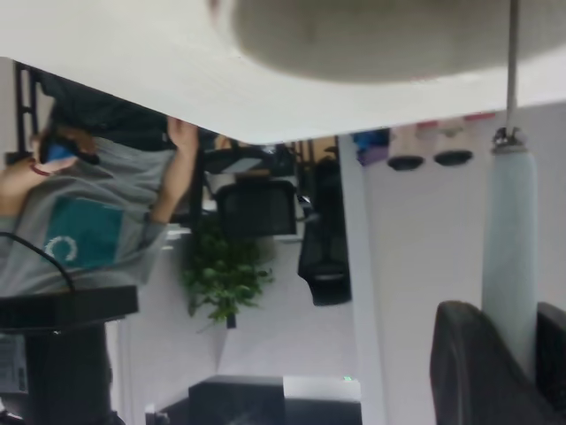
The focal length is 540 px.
1. Quick one: depth of the spot at pixel column 162, row 347?
(a) 2.4 m
(b) 4.8 m
b
2. Camera-to-spot at pixel column 325, row 399 range?
(a) 7.7 m
(b) 5.0 m
b
3. How far into the scene is the spot at pixel column 346, row 311, counting from the camera?
(a) 2.8 m
(b) 4.9 m
(c) 8.4 m
(d) 1.6 m
b
4. how far away is the spot at pixel column 343, row 300 from the camera in this shot
(a) 6.8 m
(b) 3.6 m
b
